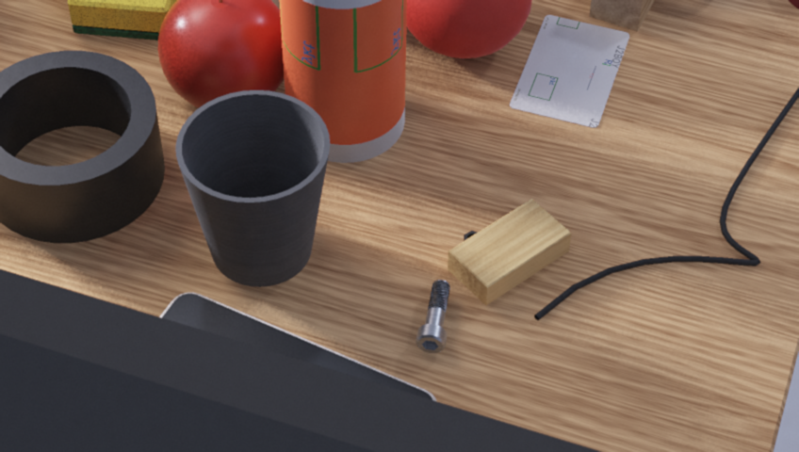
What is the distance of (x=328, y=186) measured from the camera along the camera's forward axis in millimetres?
931

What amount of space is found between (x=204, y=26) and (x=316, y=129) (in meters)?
0.110

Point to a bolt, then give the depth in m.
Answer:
(434,319), 0.854 m

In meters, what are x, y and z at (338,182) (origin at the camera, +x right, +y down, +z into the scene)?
(-0.035, -0.025, 0.933)

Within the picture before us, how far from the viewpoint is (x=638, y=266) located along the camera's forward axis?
35.24 inches

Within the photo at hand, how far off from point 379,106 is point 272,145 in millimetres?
70

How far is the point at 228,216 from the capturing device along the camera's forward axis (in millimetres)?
827

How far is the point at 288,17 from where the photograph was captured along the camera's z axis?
878mm

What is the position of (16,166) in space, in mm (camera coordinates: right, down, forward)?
(-204, -32, 874)

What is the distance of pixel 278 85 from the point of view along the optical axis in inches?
37.36

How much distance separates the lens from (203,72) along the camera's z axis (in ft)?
3.017

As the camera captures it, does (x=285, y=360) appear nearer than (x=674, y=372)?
Yes

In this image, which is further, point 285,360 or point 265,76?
point 265,76

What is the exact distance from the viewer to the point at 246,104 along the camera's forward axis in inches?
34.09

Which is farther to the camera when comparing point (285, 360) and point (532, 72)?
point (532, 72)

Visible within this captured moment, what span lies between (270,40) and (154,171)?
0.099m

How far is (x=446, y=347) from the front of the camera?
859 millimetres

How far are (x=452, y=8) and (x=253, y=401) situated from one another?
551mm
